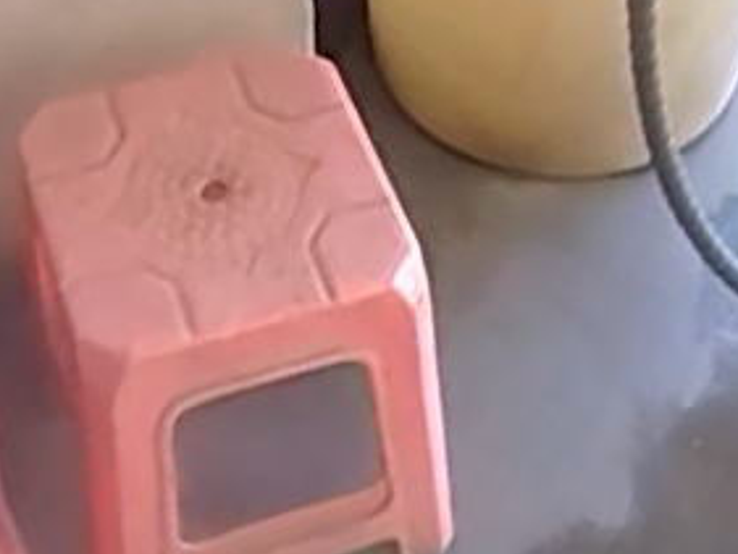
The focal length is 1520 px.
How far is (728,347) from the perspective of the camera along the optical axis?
173.9 centimetres

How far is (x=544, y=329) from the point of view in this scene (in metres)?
1.752

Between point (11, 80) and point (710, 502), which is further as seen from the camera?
point (710, 502)

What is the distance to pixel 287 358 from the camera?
121.8cm

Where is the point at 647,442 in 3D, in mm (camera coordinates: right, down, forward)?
(306, 182, 1659)

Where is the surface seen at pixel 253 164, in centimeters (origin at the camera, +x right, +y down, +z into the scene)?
(-9.5, -9.3, 126.5)

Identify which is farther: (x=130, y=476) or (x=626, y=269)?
(x=626, y=269)

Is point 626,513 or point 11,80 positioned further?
point 626,513

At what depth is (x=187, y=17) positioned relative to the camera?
138.4cm

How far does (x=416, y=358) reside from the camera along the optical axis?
1.293m

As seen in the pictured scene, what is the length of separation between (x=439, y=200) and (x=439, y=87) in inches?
5.54

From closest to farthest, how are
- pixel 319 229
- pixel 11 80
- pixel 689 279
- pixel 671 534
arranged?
1. pixel 319 229
2. pixel 11 80
3. pixel 671 534
4. pixel 689 279

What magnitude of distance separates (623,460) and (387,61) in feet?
1.898

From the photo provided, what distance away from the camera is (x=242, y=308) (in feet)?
3.885

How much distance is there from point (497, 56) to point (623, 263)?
0.289m

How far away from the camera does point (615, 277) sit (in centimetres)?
179.7

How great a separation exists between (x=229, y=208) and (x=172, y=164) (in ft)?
0.223

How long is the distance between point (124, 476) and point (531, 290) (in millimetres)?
662

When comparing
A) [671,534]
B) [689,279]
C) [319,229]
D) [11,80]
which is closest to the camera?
[319,229]

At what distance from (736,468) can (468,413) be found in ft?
0.977

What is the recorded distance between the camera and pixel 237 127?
1288 millimetres

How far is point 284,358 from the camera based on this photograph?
1.218 m

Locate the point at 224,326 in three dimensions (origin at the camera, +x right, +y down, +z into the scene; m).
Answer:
(-0.111, 0.039, 1.180)
